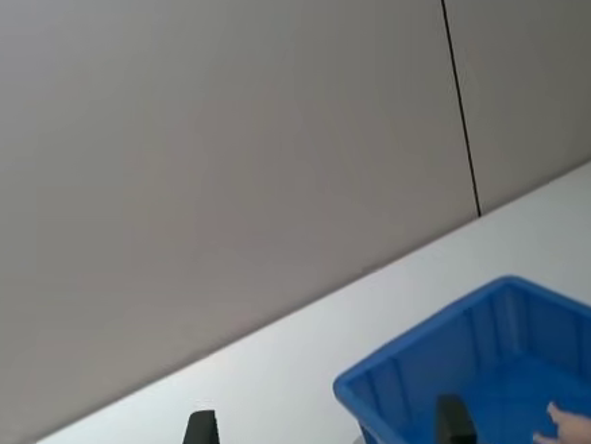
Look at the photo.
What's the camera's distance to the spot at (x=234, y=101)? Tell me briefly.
Relative to the camera, the spot at (x=234, y=101) sits at a depth of 20.4 inches.
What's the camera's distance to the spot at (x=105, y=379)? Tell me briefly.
Relative to the camera, the spot at (x=105, y=379) sits at a depth of 20.8 inches.
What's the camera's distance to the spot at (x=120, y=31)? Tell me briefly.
Relative to the camera, the spot at (x=120, y=31) sits at a depth of 18.3 inches.
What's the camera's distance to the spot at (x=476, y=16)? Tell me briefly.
Relative to the camera, the spot at (x=476, y=16) sits at a depth of 23.7 inches.
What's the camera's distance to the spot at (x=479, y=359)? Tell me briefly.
Relative to the camera, the spot at (x=479, y=359) sits at a depth of 16.3 inches.
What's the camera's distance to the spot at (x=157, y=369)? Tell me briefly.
Relative to the camera, the spot at (x=157, y=369) sits at a depth of 21.6 inches.
